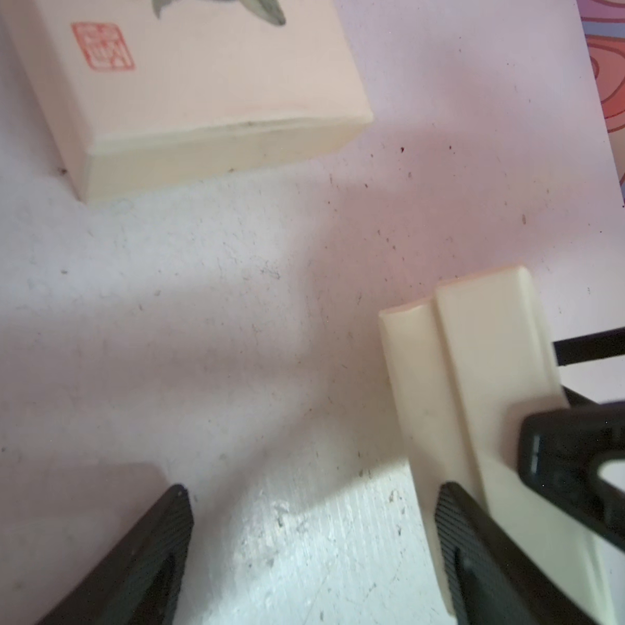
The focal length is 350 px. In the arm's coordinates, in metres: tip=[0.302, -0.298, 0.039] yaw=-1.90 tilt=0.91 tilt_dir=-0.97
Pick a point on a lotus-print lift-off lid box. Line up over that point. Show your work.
Lotus-print lift-off lid box: pixel (182, 89)
Going straight down, the gripper lands at: (266, 485)
Gap right in the picture ≈ -0.047 m
Gap up in the picture ≈ 0.090 m
Picture right, in the arm's axes = (cos(yaw), sin(yaw)) = (cos(-1.90), sin(-1.90)) = (-0.323, -0.946)
Picture up, in the arm's axes = (-sin(yaw), cos(yaw)) = (0.946, -0.323)
Move = gap right × picture right + gap up × picture up = -0.047 × (-0.323, -0.946) + 0.090 × (0.946, -0.323) = (0.100, 0.015) m
New position = tip + move = (0.302, -0.298) + (0.100, 0.015) = (0.402, -0.283) m
Length of the move = √(0.100² + 0.015²) = 0.101 m
Lined up before the move (within 0.02 m)? 0.101 ≥ 0.02, so no
